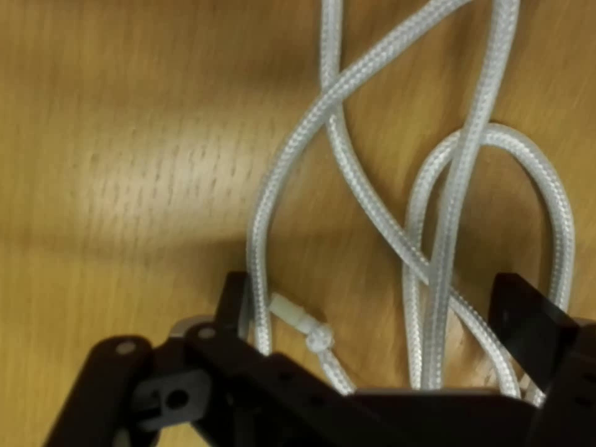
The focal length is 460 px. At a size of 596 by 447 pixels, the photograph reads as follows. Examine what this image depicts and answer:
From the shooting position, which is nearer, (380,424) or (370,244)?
(380,424)

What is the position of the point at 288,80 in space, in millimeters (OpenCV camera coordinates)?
(-3, -46, 148)

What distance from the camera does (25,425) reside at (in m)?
0.187

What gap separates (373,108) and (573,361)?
3.55 inches

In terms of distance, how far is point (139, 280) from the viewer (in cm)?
16.8

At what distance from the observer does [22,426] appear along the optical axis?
7.37 inches

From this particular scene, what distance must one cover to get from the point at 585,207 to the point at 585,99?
0.115 ft

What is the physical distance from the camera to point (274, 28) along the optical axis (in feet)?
0.471

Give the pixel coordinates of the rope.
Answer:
(446,229)

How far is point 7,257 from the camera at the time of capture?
167 mm

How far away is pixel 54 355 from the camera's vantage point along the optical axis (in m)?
0.178

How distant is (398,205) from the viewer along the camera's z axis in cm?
15.7

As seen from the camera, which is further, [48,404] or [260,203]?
[48,404]

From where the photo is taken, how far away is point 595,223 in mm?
157

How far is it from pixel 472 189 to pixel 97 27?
5.27 inches

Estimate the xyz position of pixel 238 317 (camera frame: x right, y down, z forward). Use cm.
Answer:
(-1.7, 2.7, 12.8)

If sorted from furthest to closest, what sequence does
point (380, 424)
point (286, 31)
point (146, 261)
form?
point (146, 261) → point (286, 31) → point (380, 424)

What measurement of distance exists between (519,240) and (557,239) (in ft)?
0.038
